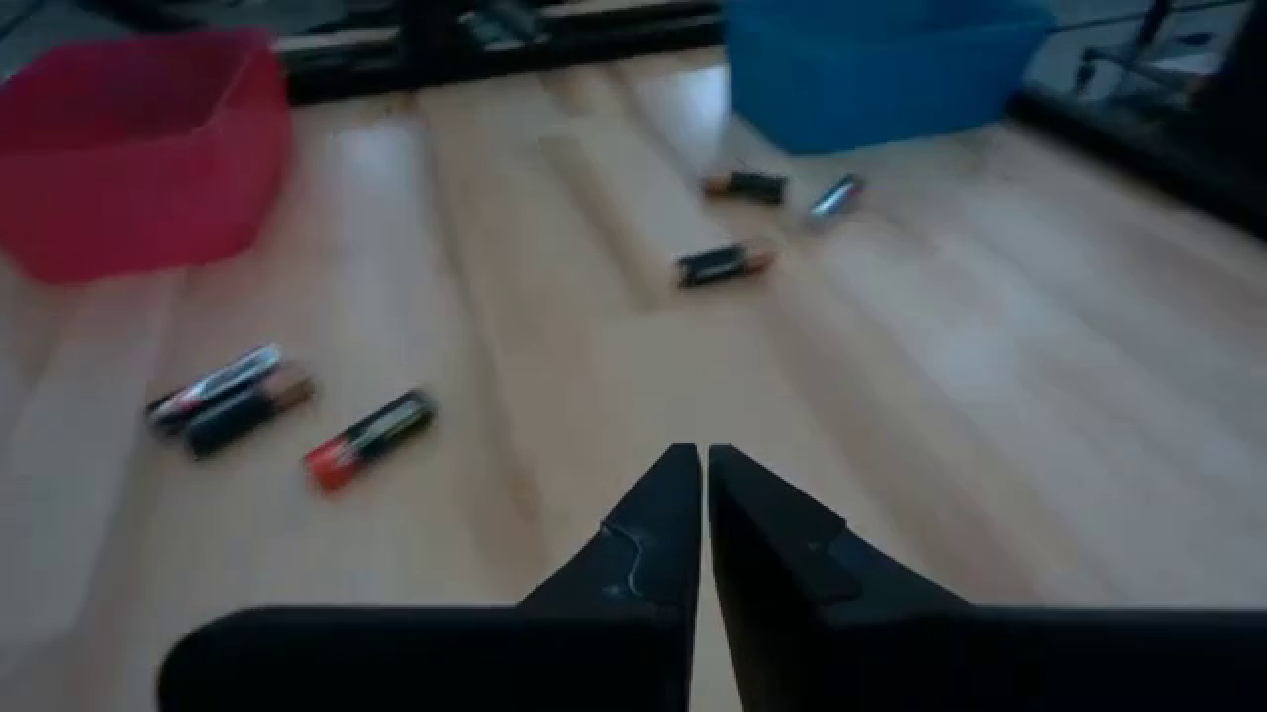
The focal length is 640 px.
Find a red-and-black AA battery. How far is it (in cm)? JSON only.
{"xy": [402, 418], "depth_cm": 23.8}
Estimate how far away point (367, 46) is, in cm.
52.9
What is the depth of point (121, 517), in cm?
22.2
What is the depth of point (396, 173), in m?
0.41
